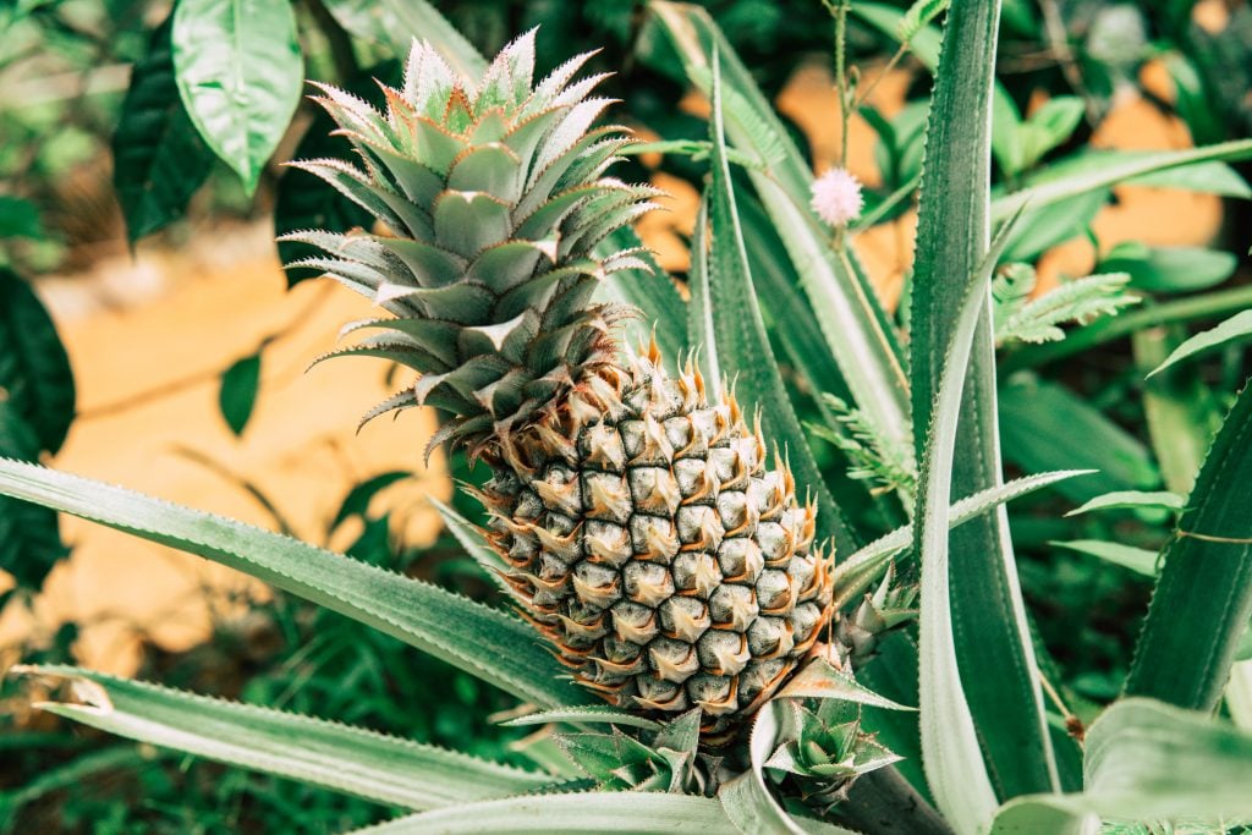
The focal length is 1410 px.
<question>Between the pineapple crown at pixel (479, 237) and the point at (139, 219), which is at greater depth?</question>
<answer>The point at (139, 219)</answer>
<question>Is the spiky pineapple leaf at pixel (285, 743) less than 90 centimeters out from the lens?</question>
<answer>Yes</answer>
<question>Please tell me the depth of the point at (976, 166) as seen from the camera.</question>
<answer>~58.6 centimeters</answer>
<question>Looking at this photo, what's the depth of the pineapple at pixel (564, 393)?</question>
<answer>~54.2 centimeters</answer>
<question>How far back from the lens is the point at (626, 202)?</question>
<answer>~55.2 centimeters</answer>
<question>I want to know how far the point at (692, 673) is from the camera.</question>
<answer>~55.3 centimeters</answer>
